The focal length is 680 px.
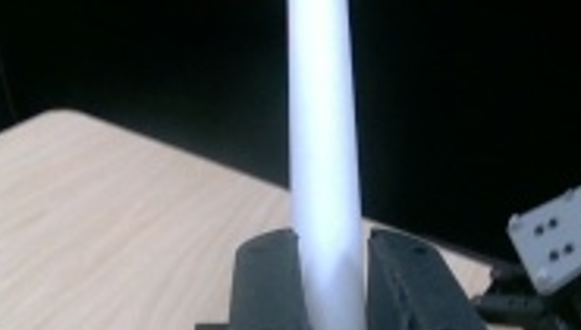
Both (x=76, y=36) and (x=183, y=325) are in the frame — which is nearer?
(x=183, y=325)

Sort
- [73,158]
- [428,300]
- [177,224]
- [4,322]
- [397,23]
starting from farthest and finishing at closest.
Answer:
[397,23], [73,158], [177,224], [4,322], [428,300]

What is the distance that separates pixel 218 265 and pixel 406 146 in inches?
30.97

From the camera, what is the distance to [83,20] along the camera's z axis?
1.543 metres

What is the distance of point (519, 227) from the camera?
0.341 metres

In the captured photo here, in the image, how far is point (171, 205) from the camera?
1.750 ft

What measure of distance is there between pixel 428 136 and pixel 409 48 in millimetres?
153

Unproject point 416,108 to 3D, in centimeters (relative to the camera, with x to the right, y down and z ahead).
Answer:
(21.1, -9.3, 117.9)

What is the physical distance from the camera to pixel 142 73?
5.046 feet

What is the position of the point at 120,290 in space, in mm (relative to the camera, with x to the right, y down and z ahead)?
(-112, 82, 438)

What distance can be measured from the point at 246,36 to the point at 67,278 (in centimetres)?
100.5

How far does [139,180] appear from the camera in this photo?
561 millimetres

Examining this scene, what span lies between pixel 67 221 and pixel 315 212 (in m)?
0.420

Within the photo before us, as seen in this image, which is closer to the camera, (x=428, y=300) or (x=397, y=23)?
(x=428, y=300)

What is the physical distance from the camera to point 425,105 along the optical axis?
3.839ft

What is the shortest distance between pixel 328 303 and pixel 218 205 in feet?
1.461

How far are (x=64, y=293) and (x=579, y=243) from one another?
30.3 cm

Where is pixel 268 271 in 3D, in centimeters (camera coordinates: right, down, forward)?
(-0.3, 1.5, 9.3)

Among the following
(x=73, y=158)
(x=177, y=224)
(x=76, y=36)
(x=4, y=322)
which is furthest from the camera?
(x=76, y=36)

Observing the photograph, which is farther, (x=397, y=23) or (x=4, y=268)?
(x=397, y=23)

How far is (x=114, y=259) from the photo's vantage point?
466 millimetres

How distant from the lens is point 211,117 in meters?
1.508

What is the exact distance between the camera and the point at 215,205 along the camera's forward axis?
0.543 meters
